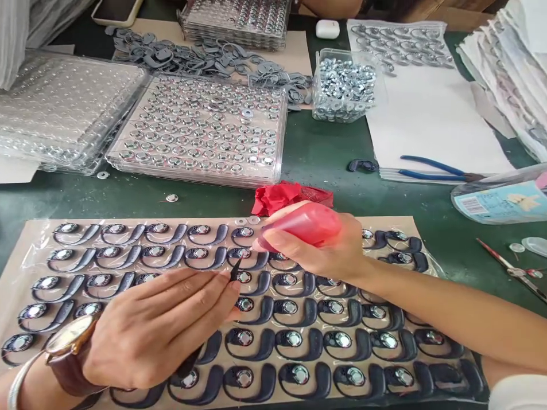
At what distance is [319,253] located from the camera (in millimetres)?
156

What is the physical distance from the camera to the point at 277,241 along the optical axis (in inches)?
5.52

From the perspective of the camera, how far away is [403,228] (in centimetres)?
30.7

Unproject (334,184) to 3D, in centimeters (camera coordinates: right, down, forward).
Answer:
(9.8, -4.7, 31.6)

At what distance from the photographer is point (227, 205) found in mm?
259

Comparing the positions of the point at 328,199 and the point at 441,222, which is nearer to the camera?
the point at 328,199

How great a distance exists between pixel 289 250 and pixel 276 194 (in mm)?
109

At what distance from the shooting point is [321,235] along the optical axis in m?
0.14

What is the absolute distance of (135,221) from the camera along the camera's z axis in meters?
0.21

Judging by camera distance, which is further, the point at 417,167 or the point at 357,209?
the point at 417,167

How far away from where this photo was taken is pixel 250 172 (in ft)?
0.74

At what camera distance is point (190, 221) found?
0.23 meters

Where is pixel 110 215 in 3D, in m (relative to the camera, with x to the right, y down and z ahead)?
(-0.223, 0.019, 0.212)

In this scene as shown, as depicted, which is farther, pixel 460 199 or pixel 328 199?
pixel 460 199

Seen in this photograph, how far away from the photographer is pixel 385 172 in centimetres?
34.4

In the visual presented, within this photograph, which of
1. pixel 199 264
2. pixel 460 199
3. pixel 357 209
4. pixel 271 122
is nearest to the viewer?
pixel 199 264

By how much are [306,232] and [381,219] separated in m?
0.22

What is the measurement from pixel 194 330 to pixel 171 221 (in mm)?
163

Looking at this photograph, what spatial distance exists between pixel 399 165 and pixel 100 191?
48.9 centimetres

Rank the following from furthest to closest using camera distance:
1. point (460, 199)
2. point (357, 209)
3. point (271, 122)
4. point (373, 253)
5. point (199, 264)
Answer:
point (460, 199)
point (357, 209)
point (373, 253)
point (271, 122)
point (199, 264)

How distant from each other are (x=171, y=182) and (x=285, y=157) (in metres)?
0.19

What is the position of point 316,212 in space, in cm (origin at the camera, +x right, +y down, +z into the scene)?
(3.1, 0.8, 14.2)

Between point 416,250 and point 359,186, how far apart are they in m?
0.14
